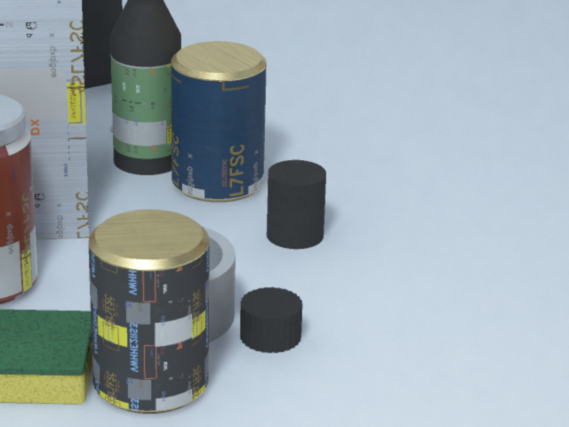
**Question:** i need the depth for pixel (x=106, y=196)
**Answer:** 126.9 cm

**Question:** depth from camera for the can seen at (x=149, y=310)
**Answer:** 96.5 cm

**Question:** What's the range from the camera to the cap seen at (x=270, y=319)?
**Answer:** 105.9 cm

